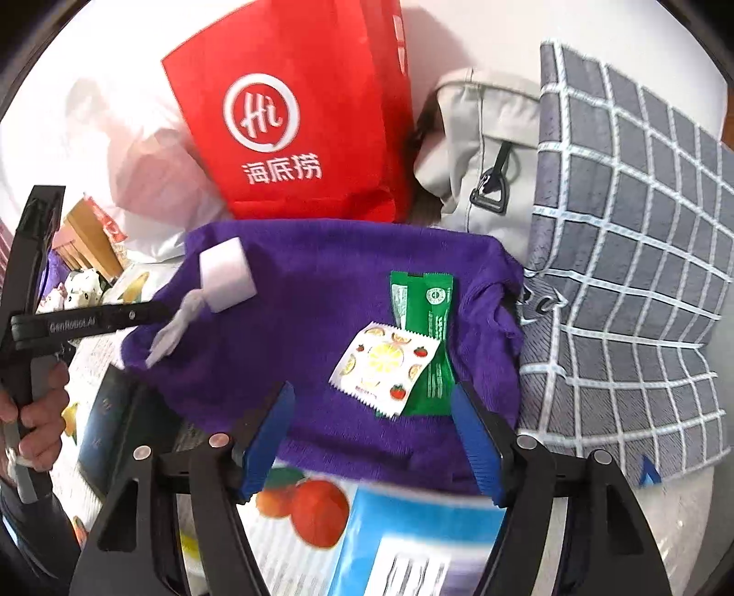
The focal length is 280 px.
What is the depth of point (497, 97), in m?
0.156
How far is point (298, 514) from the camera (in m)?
0.154
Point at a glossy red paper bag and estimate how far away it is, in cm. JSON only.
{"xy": [294, 96], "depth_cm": 18.0}
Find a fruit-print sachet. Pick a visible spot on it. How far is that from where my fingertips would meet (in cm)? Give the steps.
Where the fingertips would meet: at (375, 389), depth: about 12.9 cm
Fruit-print sachet: at (383, 361), depth: about 20.2 cm
Ahead = object depth - fingertip depth = 20.2 - 12.9 = 7.3 cm
Right of the fingertips: about 0.6 cm
Down from the fingertips: about -0.1 cm
Distance = sqrt(ahead^2 + right^2 + down^2) = sqrt(7.3^2 + 0.6^2 + (-0.1)^2) = 7.3 cm
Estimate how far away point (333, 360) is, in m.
0.215
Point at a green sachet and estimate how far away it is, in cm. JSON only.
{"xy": [421, 299], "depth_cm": 23.2}
